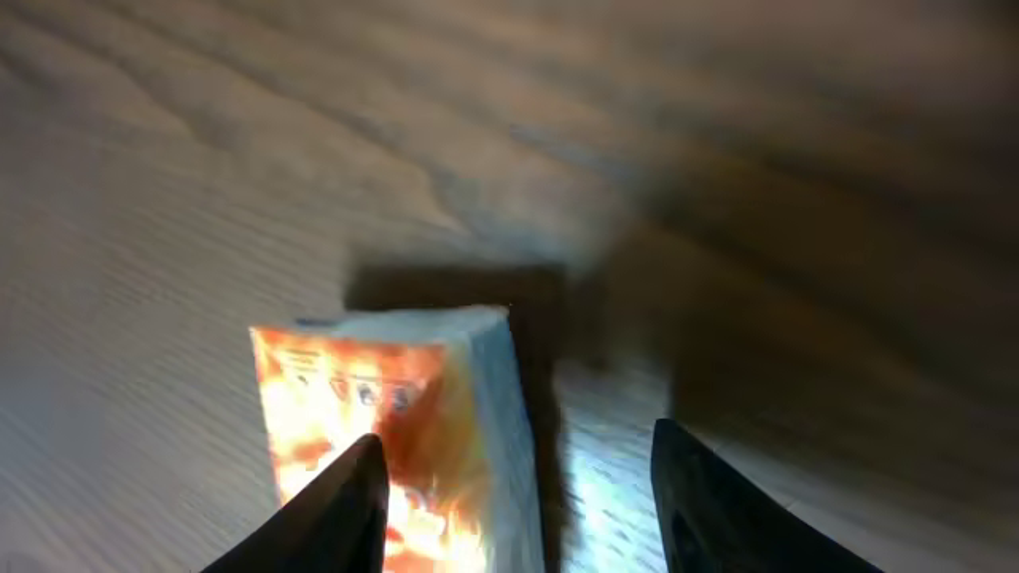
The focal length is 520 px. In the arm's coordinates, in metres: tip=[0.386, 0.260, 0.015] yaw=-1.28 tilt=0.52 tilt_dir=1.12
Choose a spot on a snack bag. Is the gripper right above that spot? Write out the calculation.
Snack bag: pixel (402, 374)
Where the gripper would land: (514, 463)
Offset right in the image ~ -0.018 m
Offset up in the image ~ 0.018 m
Image right, in the arm's axes = (cos(yaw), sin(yaw)) = (cos(-1.28), sin(-1.28)) = (0.287, -0.958)
Image up, in the arm's axes = (-sin(yaw), cos(yaw)) = (0.958, 0.287)
Move = offset right * image right + offset up * image up = -0.018 * (0.287, -0.958) + 0.018 * (0.958, 0.287) = (0.012, 0.022) m
Target = tip + move = (0.386, 0.260) + (0.012, 0.022) = (0.398, 0.282) m
Length of the move = sqrt(0.012**2 + 0.022**2) = 0.025 m
Lined up (within 0.02 m)? 0.025 >= 0.02, so no
